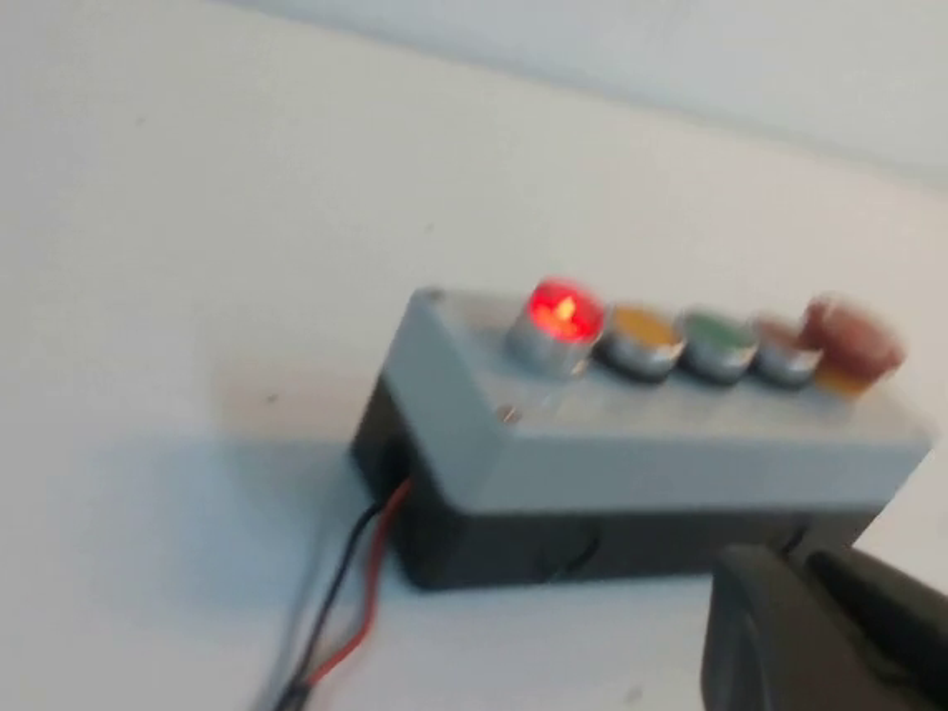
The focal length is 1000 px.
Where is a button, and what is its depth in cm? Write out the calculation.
Position in the image: (640, 345)
Opposite edges: (607, 331), (679, 356)
Span in the image = √((679 − 607)² + (356 − 331)²) = 76 px
Actual span ≈ 2.5 cm
Distance from the camera = focal length × actual span / span in the image = 1000 × 2.5 / 76 = 32.9 cm
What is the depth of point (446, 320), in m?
0.315
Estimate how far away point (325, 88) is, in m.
0.637
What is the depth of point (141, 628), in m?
0.274
